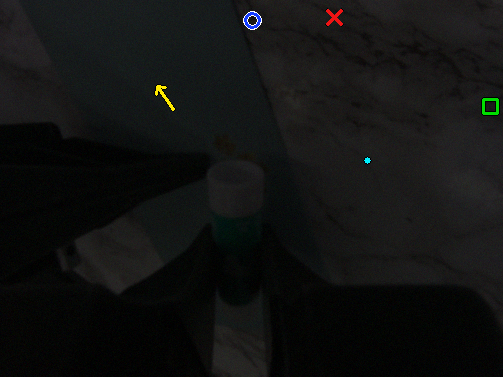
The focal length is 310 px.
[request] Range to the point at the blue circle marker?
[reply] 4.3 inches
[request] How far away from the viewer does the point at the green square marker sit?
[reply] 3.6 inches
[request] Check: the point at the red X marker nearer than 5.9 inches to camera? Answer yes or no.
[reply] Yes
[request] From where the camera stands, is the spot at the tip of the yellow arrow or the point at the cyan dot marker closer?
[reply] The point at the cyan dot marker
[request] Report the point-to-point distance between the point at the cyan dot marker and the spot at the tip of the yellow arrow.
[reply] 3.8 inches
